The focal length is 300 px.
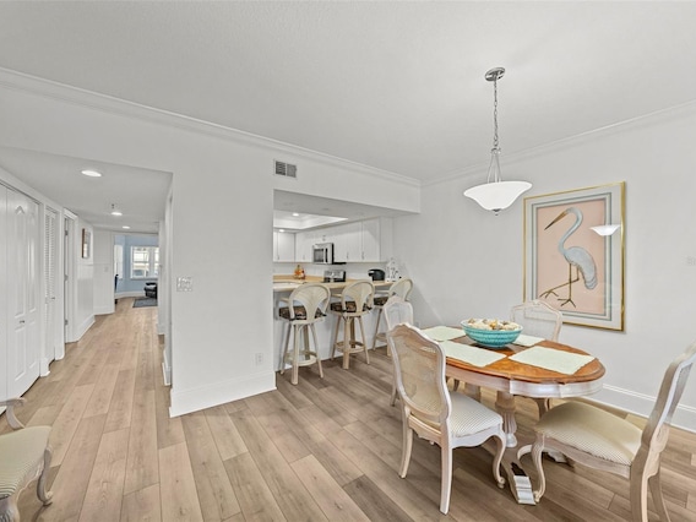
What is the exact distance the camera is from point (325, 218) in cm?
607

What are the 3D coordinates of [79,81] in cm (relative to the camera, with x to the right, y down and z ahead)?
(-184, -123, 198)

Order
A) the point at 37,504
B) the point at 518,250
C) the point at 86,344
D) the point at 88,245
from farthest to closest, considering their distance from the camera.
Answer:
the point at 88,245
the point at 86,344
the point at 518,250
the point at 37,504

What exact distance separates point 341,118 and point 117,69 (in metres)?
1.61

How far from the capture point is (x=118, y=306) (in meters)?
8.22

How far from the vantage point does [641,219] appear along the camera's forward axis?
9.06 ft

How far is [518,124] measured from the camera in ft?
9.20

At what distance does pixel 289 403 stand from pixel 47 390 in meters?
2.57

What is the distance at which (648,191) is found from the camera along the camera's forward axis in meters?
2.73

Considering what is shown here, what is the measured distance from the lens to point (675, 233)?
2601mm

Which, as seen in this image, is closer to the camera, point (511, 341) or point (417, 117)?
point (511, 341)

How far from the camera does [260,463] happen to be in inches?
79.1

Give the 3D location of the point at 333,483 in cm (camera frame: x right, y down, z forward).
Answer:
(-9, 137, 184)

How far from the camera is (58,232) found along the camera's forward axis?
3930 millimetres

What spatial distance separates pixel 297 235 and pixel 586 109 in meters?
5.83

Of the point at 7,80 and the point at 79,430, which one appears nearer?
the point at 7,80

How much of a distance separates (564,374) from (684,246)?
1956 mm

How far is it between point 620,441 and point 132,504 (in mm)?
2617

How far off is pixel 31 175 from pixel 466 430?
3.98m

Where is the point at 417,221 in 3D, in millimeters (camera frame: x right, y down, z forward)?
(1077, -630, 4767)

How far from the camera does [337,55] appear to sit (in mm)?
1832

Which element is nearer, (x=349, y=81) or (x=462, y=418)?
(x=462, y=418)

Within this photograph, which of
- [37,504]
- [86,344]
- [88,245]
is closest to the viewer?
[37,504]
